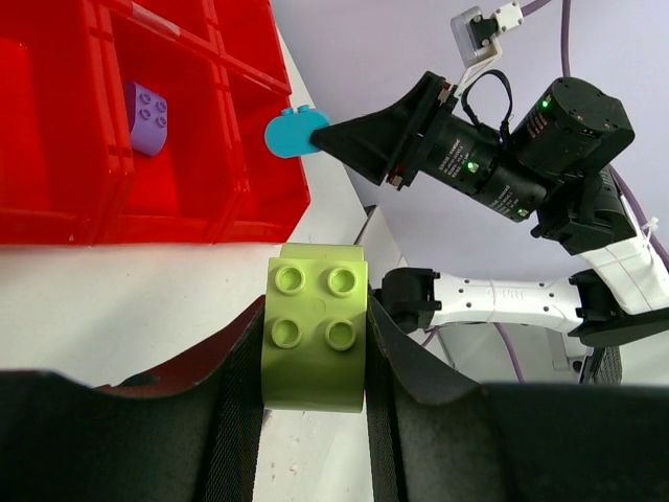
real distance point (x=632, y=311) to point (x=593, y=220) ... 22 cm
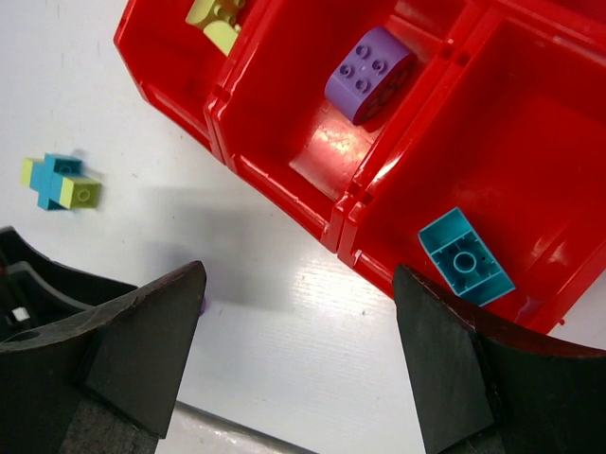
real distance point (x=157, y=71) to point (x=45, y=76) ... 23 cm
